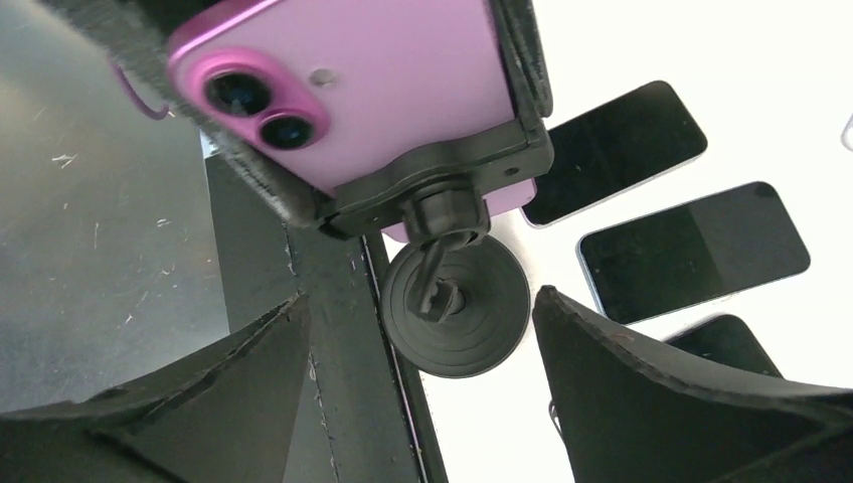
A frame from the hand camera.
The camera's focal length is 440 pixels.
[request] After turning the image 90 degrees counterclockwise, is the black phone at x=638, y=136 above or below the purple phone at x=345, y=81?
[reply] Above
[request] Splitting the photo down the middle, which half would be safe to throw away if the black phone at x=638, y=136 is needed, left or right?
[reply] Left
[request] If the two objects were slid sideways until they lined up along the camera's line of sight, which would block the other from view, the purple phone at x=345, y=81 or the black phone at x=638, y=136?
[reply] The purple phone
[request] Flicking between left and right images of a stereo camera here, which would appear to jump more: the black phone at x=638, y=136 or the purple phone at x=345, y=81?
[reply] The purple phone
